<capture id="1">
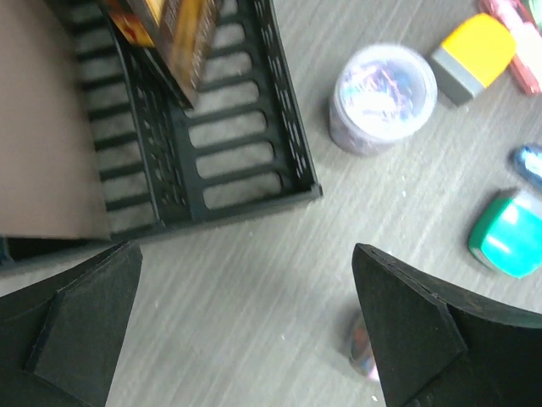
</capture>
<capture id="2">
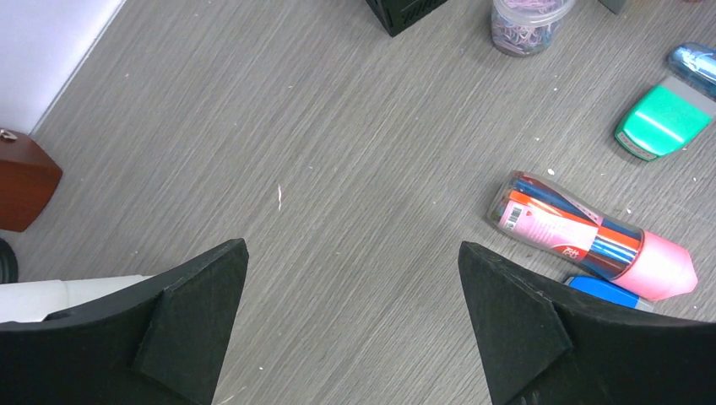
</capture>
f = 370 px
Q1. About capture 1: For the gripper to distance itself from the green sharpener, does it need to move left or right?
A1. left

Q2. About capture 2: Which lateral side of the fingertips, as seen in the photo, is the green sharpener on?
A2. right

